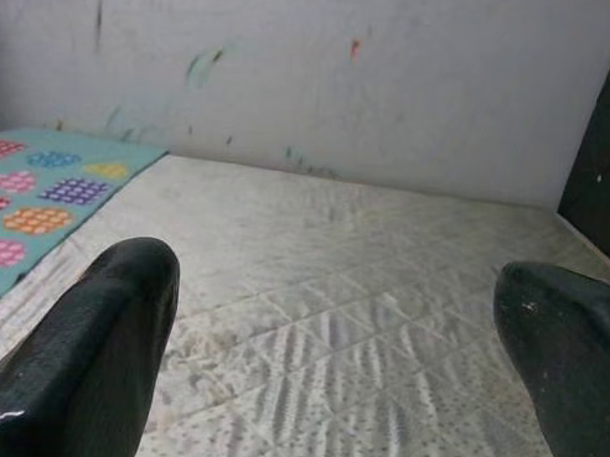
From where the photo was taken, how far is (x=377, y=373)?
750 mm

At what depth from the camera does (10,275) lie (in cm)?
85.9

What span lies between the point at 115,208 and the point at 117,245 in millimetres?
1131

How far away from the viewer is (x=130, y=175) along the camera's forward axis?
133.8cm

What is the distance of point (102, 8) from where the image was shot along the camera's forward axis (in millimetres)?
1447

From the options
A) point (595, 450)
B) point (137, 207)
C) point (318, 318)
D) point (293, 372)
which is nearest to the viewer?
point (595, 450)

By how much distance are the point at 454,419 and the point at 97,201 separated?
0.90m

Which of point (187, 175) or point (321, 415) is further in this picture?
point (187, 175)

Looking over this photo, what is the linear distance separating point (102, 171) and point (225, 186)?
1.052 ft

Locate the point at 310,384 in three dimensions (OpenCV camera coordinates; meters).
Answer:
(0.008, 0.220, 0.707)

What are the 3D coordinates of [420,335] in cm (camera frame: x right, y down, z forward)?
(19.8, 18.2, 85.8)

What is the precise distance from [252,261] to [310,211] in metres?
0.33

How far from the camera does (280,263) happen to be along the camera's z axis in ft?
3.35

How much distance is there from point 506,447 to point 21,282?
784 millimetres

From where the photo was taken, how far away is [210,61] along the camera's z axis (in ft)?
4.87

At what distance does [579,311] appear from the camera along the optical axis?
0.08 m

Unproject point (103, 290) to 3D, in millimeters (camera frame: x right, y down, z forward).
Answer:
(-30, 9, 76)

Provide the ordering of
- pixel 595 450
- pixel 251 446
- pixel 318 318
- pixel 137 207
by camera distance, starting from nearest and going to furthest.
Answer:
pixel 595 450, pixel 251 446, pixel 318 318, pixel 137 207

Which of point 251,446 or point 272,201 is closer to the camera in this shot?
point 251,446

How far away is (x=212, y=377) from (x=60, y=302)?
65.6cm

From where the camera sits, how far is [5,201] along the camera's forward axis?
1101mm

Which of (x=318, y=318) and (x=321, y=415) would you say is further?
(x=318, y=318)

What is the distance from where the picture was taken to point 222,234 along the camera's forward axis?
43.51 inches
